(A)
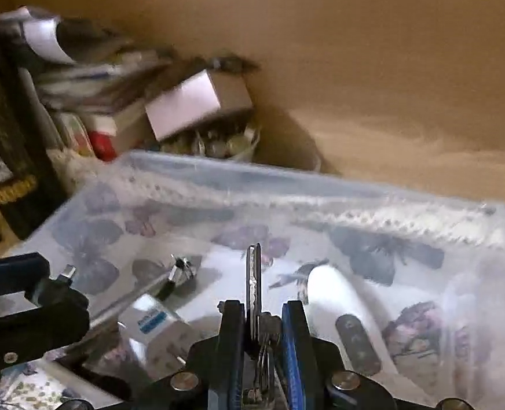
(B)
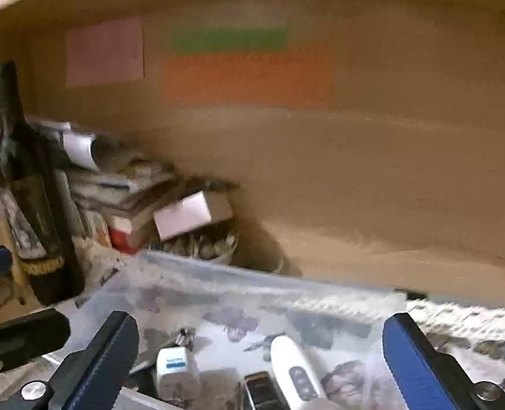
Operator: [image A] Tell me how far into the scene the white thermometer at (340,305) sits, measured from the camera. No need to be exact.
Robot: In camera coordinates, the white thermometer at (340,305) has a depth of 8 in.
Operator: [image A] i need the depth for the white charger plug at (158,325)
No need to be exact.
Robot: From where the picture was taken, the white charger plug at (158,325) is about 7 in away.
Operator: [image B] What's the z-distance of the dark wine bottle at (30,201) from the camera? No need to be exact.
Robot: The distance from the camera to the dark wine bottle at (30,201) is 13 in.
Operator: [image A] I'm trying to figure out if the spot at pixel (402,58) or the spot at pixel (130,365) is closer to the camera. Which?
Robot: Weighing the spot at pixel (402,58) against the spot at pixel (130,365) for camera distance, the nearer is the spot at pixel (130,365).
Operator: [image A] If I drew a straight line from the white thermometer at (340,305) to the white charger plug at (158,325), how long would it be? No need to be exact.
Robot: A straight line from the white thermometer at (340,305) to the white charger plug at (158,325) would be 4 in long.
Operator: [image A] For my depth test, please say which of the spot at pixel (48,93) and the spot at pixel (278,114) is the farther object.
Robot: When the spot at pixel (48,93) and the spot at pixel (278,114) are compared by camera distance, the farther is the spot at pixel (278,114).
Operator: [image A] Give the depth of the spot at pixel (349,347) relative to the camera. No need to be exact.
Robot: From where the picture was taken, the spot at pixel (349,347) is about 7 in away.
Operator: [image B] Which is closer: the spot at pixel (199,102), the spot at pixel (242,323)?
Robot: When the spot at pixel (199,102) and the spot at pixel (242,323) are compared by distance to the camera, the closer is the spot at pixel (242,323).
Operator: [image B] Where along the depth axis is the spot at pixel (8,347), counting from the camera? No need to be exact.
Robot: The camera sees the spot at pixel (8,347) at a depth of 4 in.
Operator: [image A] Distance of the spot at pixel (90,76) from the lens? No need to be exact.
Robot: The z-distance from the camera to the spot at pixel (90,76) is 11 in.
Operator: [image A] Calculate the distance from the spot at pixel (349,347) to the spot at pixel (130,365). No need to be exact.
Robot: As the crow flies, the spot at pixel (349,347) to the spot at pixel (130,365) is 5 in.
